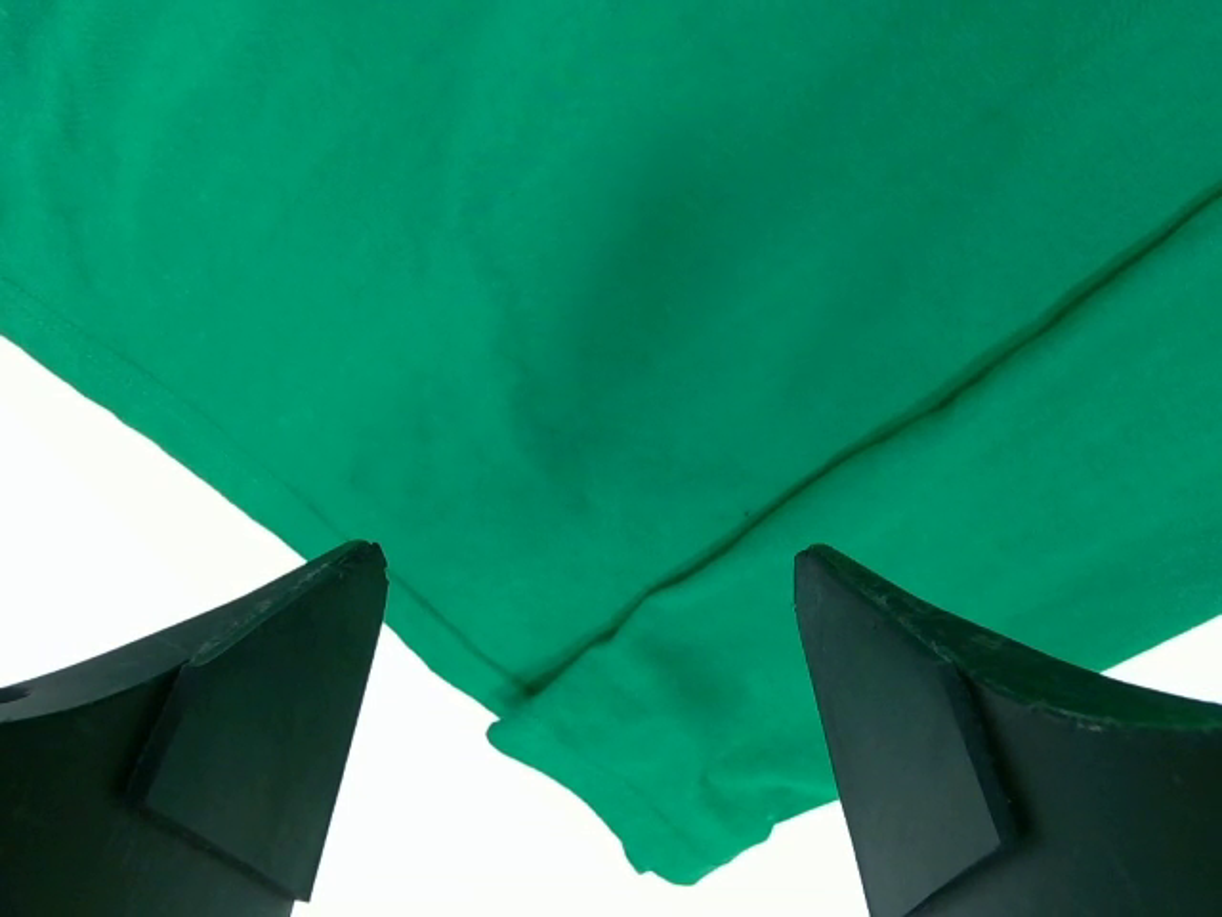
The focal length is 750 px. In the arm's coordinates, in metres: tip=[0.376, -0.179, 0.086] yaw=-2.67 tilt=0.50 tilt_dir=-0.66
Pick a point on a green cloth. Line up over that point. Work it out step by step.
Green cloth: pixel (600, 306)
Going straight down, the gripper lands at: (646, 432)
Offset right in the image ≈ -0.012 m
Offset up in the image ≈ 0.034 m
Image right, in the arm's axes = (cos(yaw), sin(yaw)) = (cos(-2.67), sin(-2.67)) = (-0.891, -0.454)
Image up, in the arm's axes = (-sin(yaw), cos(yaw)) = (0.454, -0.891)
Move = offset right × image right + offset up × image up = -0.012 × (-0.891, -0.454) + 0.034 × (0.454, -0.891) = (0.026, -0.025) m
New position = tip + move = (0.376, -0.179) + (0.026, -0.025) = (0.402, -0.204) m
Distance to move = √(0.026² + (-0.025)²) = 0.036 m
Already lined up (within 0.02 m)? 0.036 ≥ 0.02, so no
